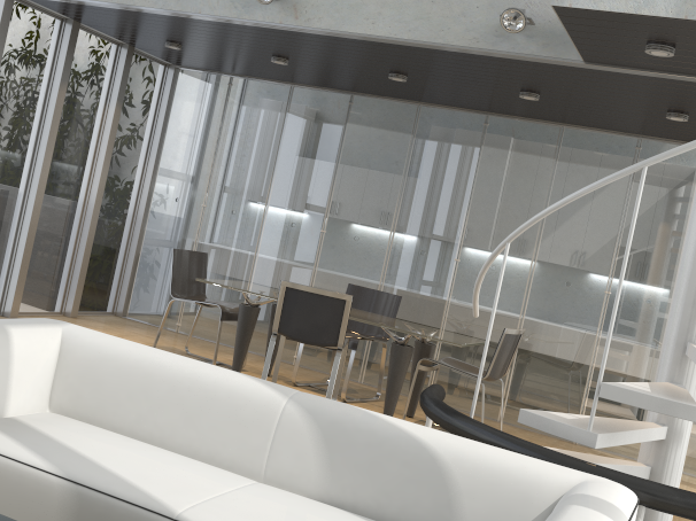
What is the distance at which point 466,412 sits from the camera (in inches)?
366

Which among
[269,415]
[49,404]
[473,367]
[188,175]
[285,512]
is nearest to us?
[285,512]

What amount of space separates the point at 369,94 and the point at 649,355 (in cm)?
344

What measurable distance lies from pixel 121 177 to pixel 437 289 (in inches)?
133

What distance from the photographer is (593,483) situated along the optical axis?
3541 mm

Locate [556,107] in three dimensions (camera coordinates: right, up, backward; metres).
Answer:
(1.66, 1.23, -8.26)

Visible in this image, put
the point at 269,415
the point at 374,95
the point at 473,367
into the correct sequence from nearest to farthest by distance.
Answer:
the point at 269,415
the point at 473,367
the point at 374,95

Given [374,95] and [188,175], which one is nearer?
[374,95]

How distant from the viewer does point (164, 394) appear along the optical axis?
406 centimetres

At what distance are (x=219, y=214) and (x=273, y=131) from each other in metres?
1.00

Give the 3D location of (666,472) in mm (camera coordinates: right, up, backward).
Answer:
(1452, -966, -4848)

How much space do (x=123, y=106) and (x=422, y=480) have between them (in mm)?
7118

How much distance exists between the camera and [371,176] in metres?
9.70

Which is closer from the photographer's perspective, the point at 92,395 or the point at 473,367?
the point at 92,395

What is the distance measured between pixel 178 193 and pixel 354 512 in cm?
705

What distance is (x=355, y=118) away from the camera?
384 inches

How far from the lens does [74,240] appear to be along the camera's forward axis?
9.66 m

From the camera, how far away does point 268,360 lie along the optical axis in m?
7.54

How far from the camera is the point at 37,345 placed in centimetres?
415

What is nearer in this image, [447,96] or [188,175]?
[447,96]

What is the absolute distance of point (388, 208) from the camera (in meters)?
9.64

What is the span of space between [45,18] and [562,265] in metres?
4.98

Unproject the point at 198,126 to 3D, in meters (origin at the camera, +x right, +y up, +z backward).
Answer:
(-1.54, 1.38, -10.35)
